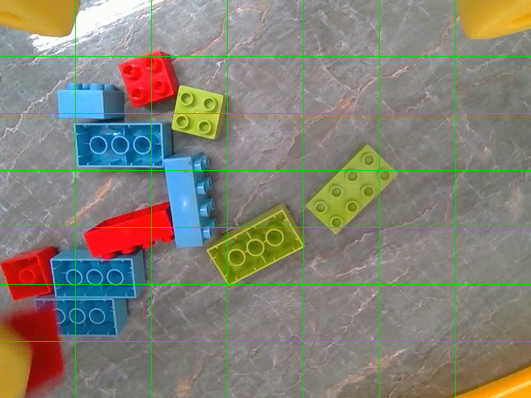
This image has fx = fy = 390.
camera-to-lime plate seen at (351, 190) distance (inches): 11
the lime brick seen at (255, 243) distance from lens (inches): 11
